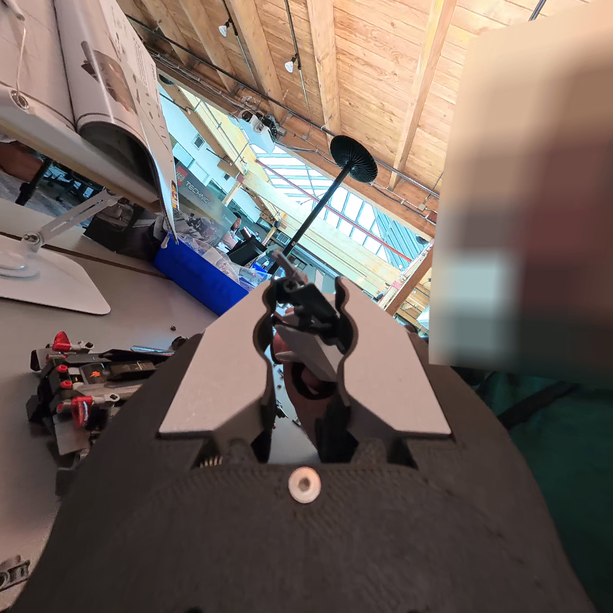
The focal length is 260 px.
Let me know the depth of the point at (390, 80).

Approximately 115.5 inches.

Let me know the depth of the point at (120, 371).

Approximately 7.9 inches.

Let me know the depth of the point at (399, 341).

Approximately 3.5 inches.

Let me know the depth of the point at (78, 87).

Approximately 9.6 inches.

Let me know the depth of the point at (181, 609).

Approximately 1.4 inches.

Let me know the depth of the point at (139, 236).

Approximately 24.5 inches.

